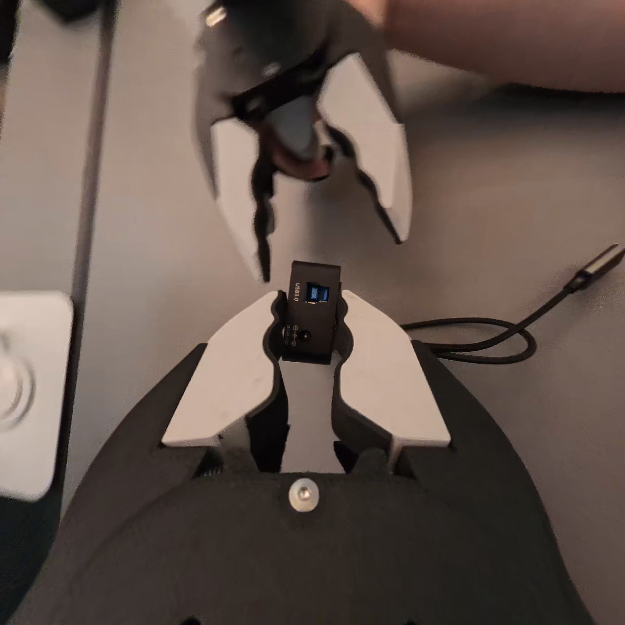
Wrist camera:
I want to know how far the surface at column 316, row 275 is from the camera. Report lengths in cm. Around 12.5 cm
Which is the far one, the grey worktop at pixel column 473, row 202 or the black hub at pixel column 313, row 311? The grey worktop
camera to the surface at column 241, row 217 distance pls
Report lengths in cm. Around 15.0 cm
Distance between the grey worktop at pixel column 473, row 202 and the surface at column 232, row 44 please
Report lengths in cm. Around 20.4 cm
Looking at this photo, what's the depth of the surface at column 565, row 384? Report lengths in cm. Around 19.7 cm
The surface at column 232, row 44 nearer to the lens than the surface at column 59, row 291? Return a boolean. True
